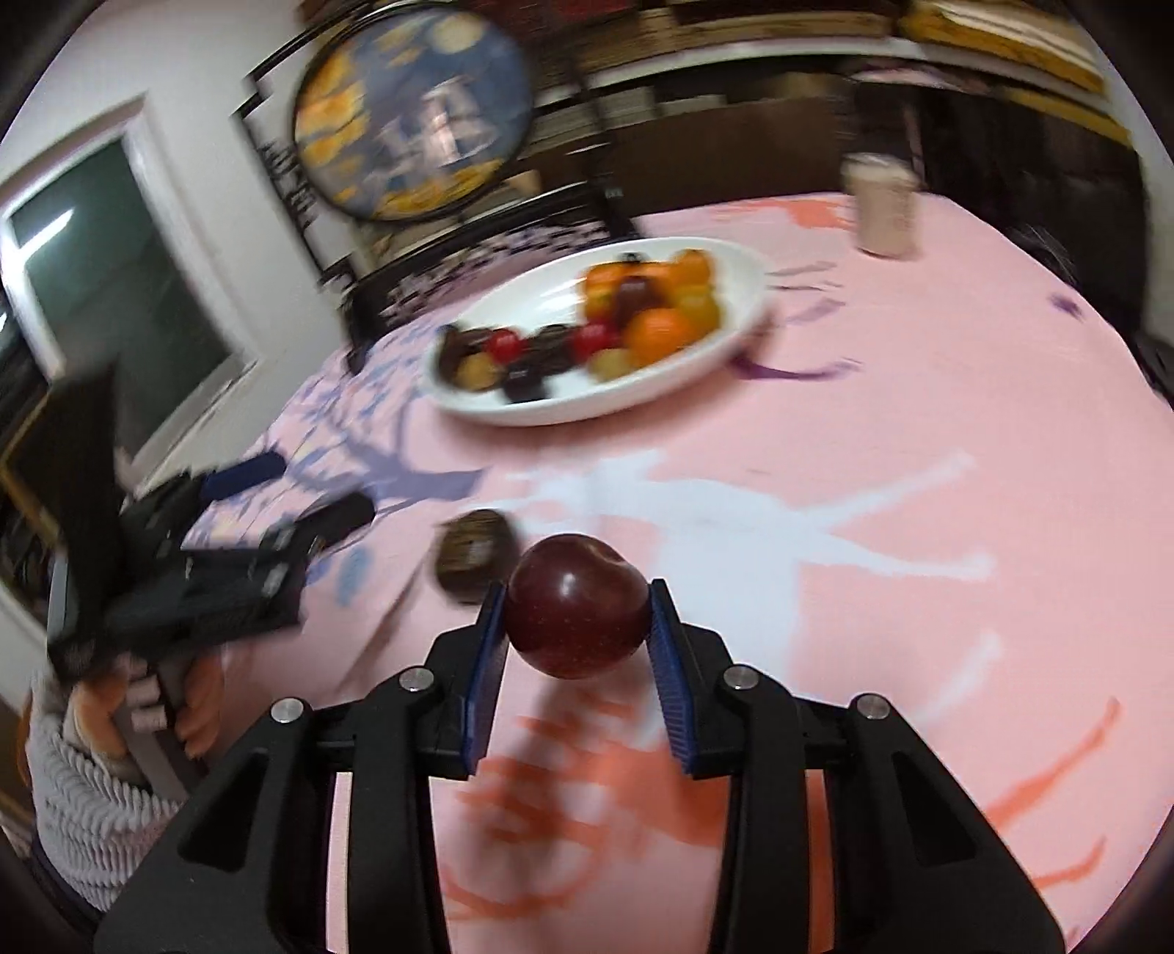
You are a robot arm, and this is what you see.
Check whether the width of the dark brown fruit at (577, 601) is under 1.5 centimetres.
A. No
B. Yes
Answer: A
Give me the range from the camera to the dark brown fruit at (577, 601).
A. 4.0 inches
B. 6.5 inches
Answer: A
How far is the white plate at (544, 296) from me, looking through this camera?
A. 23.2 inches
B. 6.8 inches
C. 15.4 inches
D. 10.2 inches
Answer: C
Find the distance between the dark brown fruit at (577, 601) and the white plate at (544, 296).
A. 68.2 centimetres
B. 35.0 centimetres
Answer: B
